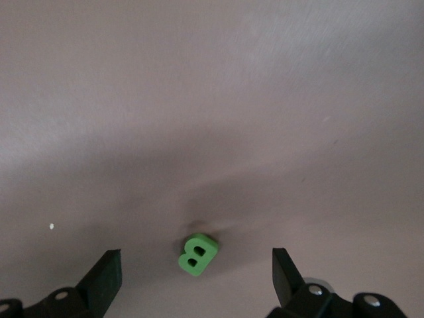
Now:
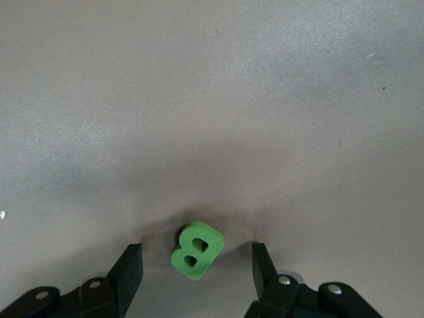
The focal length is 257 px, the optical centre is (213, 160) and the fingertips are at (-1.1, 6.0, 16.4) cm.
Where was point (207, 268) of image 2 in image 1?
[204, 267]
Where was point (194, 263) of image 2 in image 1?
[195, 264]
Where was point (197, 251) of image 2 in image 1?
[197, 255]
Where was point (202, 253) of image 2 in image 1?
[201, 257]
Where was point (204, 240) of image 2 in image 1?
[202, 247]
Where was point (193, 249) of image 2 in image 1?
[195, 254]
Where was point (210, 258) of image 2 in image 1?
[207, 260]
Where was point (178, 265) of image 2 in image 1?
[183, 265]
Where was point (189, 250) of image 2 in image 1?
[192, 254]
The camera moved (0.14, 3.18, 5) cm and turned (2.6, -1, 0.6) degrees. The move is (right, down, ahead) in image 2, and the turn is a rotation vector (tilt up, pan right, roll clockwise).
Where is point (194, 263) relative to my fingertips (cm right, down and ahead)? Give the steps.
Same point in image 1: (195, 264)
Lens distortion: small
Without the rotation = (195, 264) rotated by (-2.6, 1, -0.6) degrees = (200, 278)
Shift in y = 278 - 263 = 15 px
Pixels from centre = 278 - 160 = 118 px
Depth = (focal length * move down - pixels from centre * move ahead) / shift = (257 * 3.18 - 118 * 5) / 15 = (817.26 - 590) / 15 = 227.26 / 15 = 15.2 cm
Right of the camera = (x - centre x) * depth / focal length = (194 - 213) * 15.2 / 257 = -1.1 cm
Down from the camera = (y - centre y) * depth / focal length = (263 - 160) * 15.2 / 257 = 6.1 cm
From the fingertips = (right, down, depth) - fingertips = (-1.1, 6.1, 15.2) - (-1.1, 6.0, 16.4) = (0.0, 0.1, -1.2) cm
Between the fingers? yes
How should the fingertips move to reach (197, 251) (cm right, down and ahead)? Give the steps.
Same point in image 1: (197, 255)
Lens distortion: small
Without the rotation = (197, 255) rotated by (-2.6, 1, -0.6) degrees = (202, 269)
Shift in y = 269 - 251 = 18 px
Pixels from centre = 269 - 160 = 109 px
Depth = (focal length * move down - pixels from centre * move ahead) / shift = (257 * 3.18 - 109 * 5) / 18 = (817.26 - 545) / 18 = 272.26 / 18 = 15.1 cm
Right of the camera = (x - centre x) * depth / focal length = (197 - 213) * 15.1 / 257 = -0.9 cm
Down from the camera = (y - centre y) * depth / focal length = (251 - 160) * 15.1 / 257 = 5.3 cm
From the fingertips = (right, down, depth) - fingertips = (-0.9, 5.3, 15.1) - (-1.1, 6.0, 16.4) = (0.2, -0.7, -1.3) cm
Between the fingers? yes
